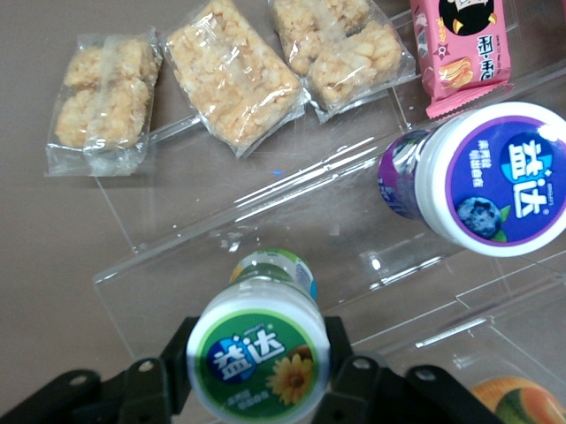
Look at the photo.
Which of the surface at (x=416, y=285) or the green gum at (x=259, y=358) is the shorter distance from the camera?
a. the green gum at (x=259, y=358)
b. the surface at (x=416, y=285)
a.
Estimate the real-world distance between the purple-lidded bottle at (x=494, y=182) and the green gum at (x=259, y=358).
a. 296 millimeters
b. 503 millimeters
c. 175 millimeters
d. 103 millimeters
d.
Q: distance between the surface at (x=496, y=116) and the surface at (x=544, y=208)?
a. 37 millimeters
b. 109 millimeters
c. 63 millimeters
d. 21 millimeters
a.
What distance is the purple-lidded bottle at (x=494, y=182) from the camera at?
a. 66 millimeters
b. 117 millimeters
b.
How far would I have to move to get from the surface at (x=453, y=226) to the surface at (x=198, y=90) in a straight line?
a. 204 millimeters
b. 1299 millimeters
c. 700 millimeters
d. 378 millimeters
a.
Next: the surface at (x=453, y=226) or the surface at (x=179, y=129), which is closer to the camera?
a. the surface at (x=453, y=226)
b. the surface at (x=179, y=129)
a.
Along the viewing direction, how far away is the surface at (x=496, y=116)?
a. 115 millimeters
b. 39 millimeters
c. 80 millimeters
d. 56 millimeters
a.
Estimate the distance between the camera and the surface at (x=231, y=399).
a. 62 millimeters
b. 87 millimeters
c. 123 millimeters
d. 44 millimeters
c.
